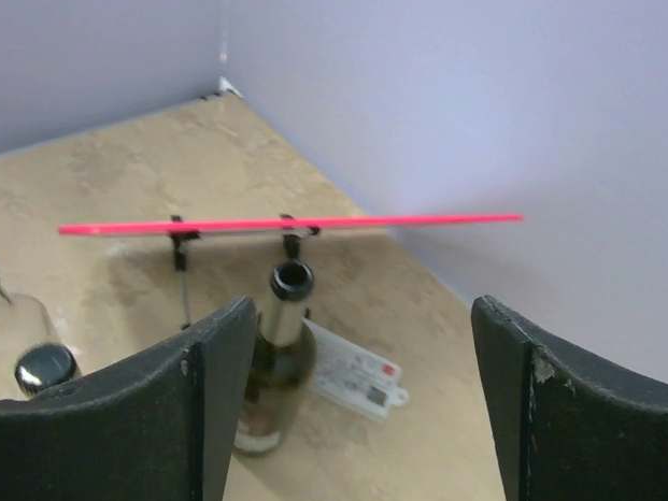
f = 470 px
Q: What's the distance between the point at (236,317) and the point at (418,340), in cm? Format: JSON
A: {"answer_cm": 53.9}
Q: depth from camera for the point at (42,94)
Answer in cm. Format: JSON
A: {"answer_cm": 71.2}
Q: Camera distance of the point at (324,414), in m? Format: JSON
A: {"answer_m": 0.546}
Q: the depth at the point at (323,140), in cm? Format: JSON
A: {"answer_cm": 77.9}
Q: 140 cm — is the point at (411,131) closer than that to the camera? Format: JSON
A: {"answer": true}
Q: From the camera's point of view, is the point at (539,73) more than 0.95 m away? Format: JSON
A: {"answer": false}
